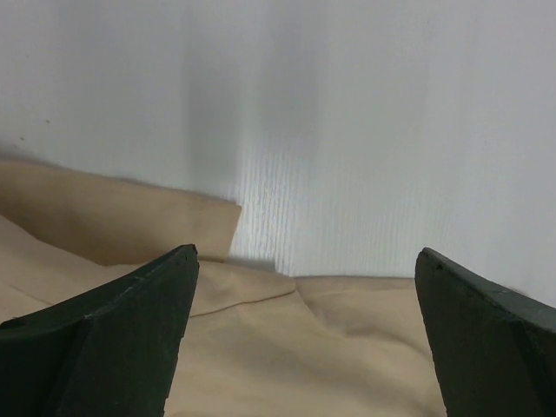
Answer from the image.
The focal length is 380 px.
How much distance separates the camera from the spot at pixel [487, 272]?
It's roughly 34.0 cm from the lens.
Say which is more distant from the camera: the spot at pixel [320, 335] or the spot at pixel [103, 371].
The spot at pixel [320, 335], it's more distant.
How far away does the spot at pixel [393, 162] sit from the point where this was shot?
27.3 cm or so.
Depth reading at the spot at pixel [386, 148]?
26.7 cm, roughly.
